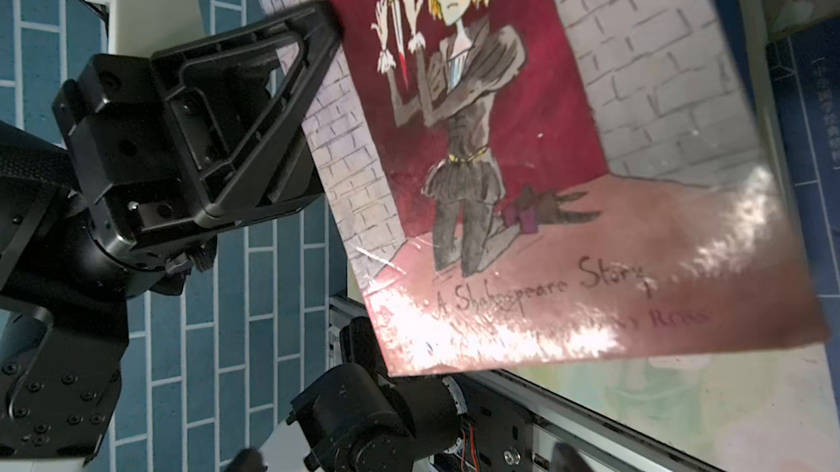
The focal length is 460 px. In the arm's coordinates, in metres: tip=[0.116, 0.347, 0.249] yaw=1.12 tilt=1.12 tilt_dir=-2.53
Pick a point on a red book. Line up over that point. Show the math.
Red book: pixel (512, 98)
Where the gripper would land: (839, 322)
Gap right in the picture: about -0.009 m
Gap up in the picture: about 0.077 m
Picture right, in the arm's axes = (cos(yaw), sin(yaw)) = (cos(1.12), sin(1.12)) = (0.436, 0.900)
Picture up, in the arm's axes = (-sin(yaw), cos(yaw)) = (-0.900, 0.436)
Move = gap right * picture right + gap up * picture up = -0.009 * (0.436, 0.900) + 0.077 * (-0.900, 0.436) = (-0.073, 0.025) m
Goal = tip + move = (0.116, 0.347) + (-0.073, 0.025) = (0.043, 0.372) m
Length of the move = sqrt((-0.073)^2 + 0.025^2) = 0.077 m
Lined up to begin with (within 0.02 m)? 0.077 >= 0.02, so no
